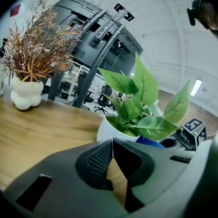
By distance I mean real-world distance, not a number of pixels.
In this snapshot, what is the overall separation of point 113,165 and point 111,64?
2.240 feet

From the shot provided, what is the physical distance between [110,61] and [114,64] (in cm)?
5.4

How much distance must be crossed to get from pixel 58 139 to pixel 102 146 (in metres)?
0.113

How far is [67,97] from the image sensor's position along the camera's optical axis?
69.80 inches

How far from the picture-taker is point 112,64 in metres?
0.530

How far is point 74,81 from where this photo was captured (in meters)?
1.681

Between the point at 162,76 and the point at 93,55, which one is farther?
the point at 162,76

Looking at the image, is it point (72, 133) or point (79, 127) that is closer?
point (72, 133)

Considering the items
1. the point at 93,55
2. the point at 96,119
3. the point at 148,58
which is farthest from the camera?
the point at 148,58

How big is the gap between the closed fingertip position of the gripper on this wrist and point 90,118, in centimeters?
19.6

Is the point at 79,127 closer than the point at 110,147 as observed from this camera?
No

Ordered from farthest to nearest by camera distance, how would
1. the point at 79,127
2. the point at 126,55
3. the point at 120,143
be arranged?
the point at 126,55, the point at 79,127, the point at 120,143

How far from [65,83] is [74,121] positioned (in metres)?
2.184

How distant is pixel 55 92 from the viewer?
349 mm

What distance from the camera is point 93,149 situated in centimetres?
6.9

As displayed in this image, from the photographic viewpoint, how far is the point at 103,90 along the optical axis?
2.164 m

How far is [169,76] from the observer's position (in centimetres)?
196.3

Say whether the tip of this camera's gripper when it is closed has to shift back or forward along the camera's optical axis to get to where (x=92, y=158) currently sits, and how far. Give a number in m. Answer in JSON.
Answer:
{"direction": "back", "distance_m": 0.053}

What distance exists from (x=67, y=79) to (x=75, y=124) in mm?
1917

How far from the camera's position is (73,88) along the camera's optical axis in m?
1.888

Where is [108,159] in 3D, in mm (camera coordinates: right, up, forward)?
(-2, -77, 84)

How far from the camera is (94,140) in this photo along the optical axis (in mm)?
172

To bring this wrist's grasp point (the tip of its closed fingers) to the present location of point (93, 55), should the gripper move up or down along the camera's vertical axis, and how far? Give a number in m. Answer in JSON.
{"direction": "up", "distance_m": 0.467}

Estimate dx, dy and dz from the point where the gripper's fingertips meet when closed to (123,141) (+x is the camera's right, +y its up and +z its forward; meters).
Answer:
(0.007, 0.006, -0.022)

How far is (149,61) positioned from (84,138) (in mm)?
3135

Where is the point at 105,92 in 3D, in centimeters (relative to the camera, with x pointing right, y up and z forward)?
(-14.0, 56.1, 215.8)

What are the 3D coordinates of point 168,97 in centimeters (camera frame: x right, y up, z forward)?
(293.3, 57.1, 248.1)
